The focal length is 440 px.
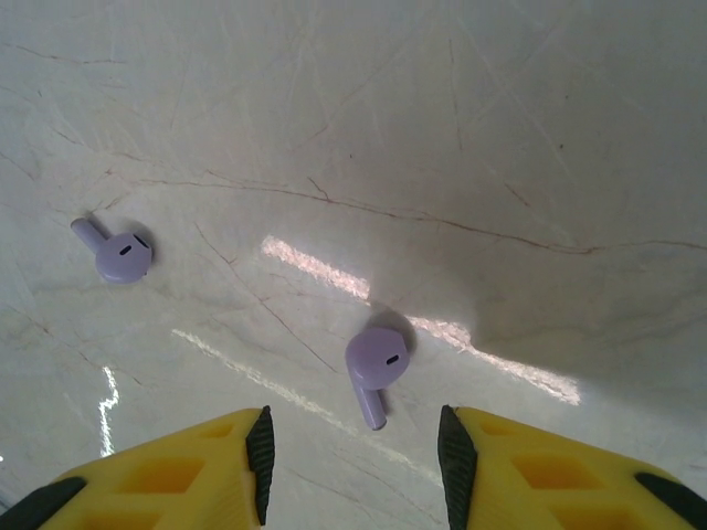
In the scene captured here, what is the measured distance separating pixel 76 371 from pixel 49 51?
0.409 feet

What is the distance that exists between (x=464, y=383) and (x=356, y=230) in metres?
0.049

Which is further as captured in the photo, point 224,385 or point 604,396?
point 224,385

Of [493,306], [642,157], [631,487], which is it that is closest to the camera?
[631,487]

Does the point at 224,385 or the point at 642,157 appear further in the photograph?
the point at 224,385

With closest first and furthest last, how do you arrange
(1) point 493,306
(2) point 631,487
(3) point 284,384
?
(2) point 631,487 → (1) point 493,306 → (3) point 284,384

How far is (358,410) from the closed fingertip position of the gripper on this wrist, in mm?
38

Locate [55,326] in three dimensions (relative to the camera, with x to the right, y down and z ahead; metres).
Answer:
(-0.120, 0.025, 0.177)

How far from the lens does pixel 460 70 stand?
0.289 feet

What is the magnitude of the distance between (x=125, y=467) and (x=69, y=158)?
0.378ft

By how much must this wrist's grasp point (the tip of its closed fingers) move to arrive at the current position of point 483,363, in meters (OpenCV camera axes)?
(0.032, -0.011, 0.016)

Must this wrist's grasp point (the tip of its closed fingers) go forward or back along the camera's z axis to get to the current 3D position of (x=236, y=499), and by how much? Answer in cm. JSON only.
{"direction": "back", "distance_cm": 2.5}

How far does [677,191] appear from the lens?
81 mm

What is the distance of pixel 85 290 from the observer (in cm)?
16.1

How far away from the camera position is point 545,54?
3.22 inches

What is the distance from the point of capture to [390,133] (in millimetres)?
98

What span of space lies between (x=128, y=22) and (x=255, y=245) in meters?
0.068

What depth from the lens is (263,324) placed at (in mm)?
132

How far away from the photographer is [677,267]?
0.279 feet

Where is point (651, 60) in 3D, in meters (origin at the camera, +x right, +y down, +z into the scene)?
(0.053, -0.036, 0.076)

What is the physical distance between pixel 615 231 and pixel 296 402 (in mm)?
101

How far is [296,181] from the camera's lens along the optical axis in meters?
0.111

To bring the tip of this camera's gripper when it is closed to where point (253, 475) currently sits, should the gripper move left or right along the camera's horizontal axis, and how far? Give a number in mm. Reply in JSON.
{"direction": "left", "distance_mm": 19}

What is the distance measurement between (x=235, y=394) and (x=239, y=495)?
0.272 feet

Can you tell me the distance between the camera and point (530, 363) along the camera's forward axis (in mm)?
104

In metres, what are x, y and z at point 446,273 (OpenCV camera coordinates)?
(0.024, 0.002, 0.104)

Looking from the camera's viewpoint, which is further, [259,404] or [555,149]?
[259,404]
